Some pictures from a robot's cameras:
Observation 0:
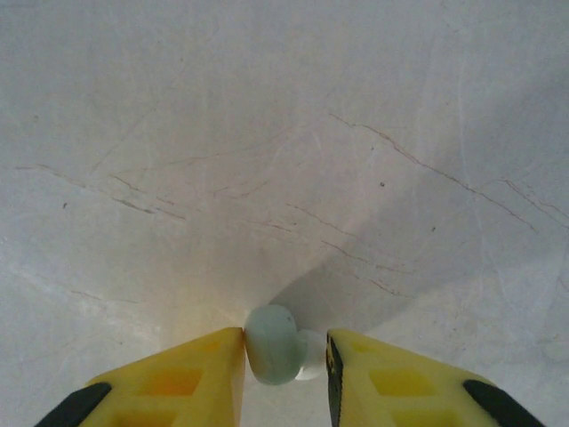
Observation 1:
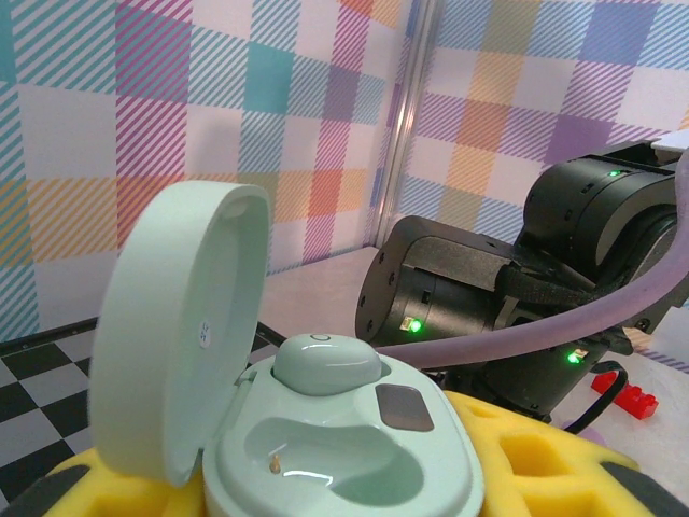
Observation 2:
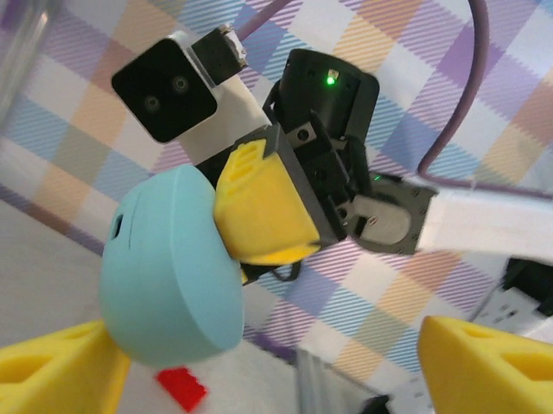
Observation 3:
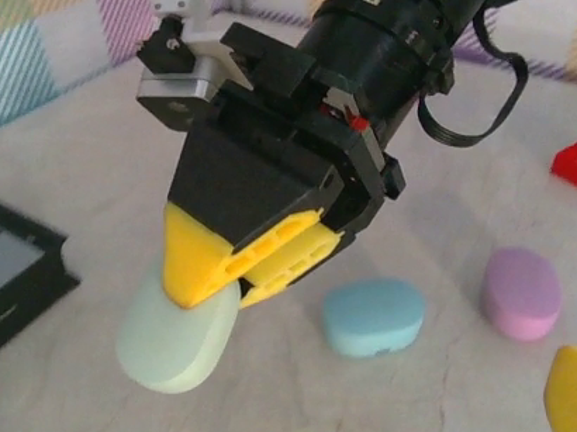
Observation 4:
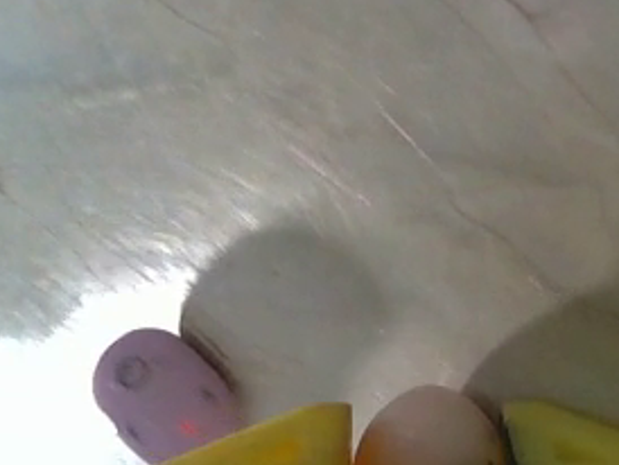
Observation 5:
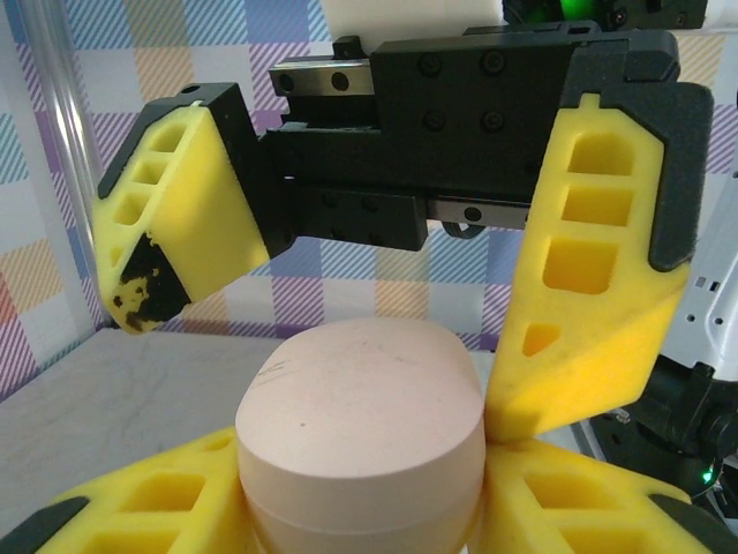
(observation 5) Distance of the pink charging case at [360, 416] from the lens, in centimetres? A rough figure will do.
approximately 6 centimeters
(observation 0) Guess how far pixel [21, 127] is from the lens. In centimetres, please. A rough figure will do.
approximately 8 centimeters
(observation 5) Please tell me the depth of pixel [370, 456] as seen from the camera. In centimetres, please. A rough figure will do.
approximately 6 centimeters
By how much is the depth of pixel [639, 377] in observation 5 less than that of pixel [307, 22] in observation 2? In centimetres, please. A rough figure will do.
52 centimeters
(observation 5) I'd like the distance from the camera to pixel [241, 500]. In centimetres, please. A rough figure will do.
approximately 7 centimeters
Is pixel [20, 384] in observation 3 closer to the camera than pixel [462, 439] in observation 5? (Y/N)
N
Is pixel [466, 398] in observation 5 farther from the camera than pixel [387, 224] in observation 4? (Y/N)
N
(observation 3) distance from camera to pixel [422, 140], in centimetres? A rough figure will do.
approximately 51 centimeters
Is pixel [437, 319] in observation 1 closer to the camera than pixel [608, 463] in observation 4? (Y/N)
N
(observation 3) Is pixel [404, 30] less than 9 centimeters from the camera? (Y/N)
N
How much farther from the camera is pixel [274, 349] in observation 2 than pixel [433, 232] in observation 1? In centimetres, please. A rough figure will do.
53 centimeters
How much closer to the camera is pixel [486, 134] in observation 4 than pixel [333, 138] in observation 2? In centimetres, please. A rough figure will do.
16 centimeters
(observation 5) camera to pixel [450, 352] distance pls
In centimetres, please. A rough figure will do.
approximately 8 centimeters
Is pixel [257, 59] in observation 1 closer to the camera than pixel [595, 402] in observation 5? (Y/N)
N
